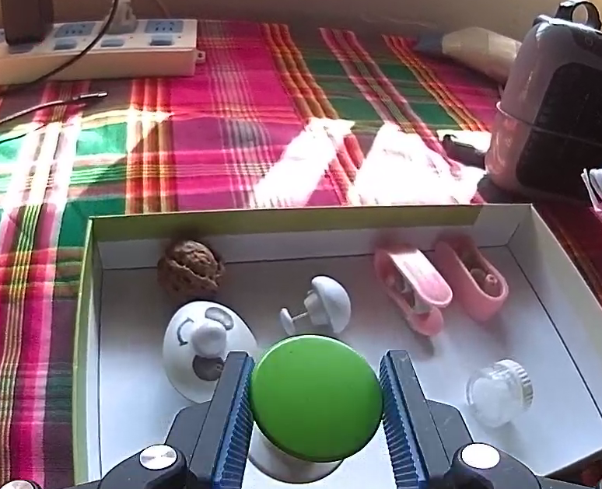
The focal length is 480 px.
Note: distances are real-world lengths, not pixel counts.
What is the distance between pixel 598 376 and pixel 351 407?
176 mm

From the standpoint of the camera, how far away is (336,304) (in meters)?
0.204

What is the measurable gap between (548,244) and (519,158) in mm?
77

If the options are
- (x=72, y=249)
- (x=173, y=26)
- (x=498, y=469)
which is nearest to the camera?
(x=498, y=469)

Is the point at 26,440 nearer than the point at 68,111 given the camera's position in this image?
Yes

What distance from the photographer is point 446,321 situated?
234 millimetres

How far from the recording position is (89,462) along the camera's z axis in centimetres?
14.1

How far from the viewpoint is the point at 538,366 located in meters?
0.221

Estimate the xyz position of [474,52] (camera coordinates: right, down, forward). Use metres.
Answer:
(0.187, -0.208, 0.465)

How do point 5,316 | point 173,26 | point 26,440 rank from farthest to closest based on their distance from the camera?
1. point 173,26
2. point 5,316
3. point 26,440

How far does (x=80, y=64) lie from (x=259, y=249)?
0.240 metres

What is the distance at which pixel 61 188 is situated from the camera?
0.839 ft

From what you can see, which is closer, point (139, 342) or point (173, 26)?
point (139, 342)

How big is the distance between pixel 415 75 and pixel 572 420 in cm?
36.1

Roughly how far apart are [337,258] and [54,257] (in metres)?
0.147

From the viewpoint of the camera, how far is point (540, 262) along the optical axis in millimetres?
252

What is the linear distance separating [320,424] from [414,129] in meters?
0.309

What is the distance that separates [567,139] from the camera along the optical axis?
0.915 feet

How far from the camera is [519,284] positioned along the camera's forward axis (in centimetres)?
26.0

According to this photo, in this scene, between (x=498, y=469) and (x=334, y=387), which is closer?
(x=498, y=469)

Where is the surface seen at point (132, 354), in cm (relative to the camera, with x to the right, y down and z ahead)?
(-7.2, 4.7, 19.3)

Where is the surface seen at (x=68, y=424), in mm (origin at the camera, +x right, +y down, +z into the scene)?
(-93, 72, 165)

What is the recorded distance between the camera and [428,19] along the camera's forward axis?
1.765 feet
